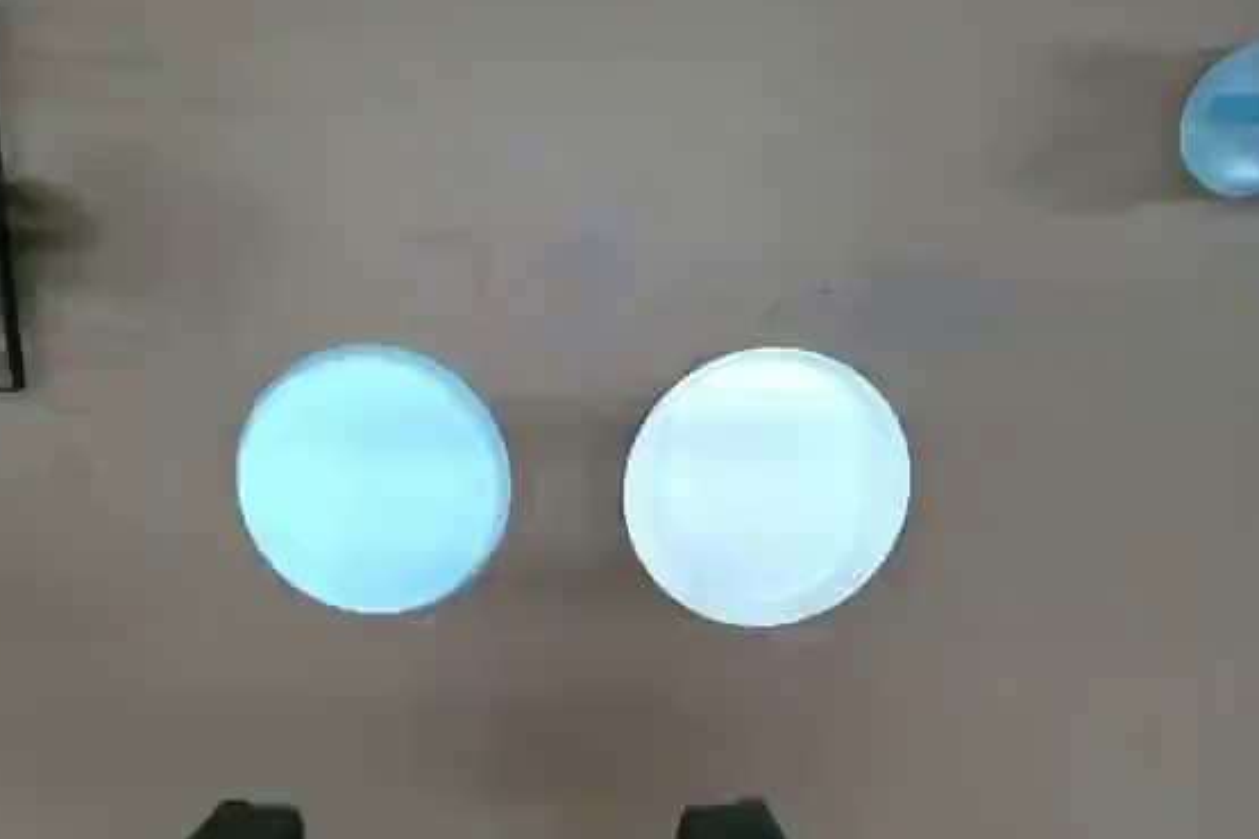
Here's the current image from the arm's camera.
how wide would u say the round white plastic plate seen at (767, 475) is
Tell me briefly.
18.5 centimeters wide.
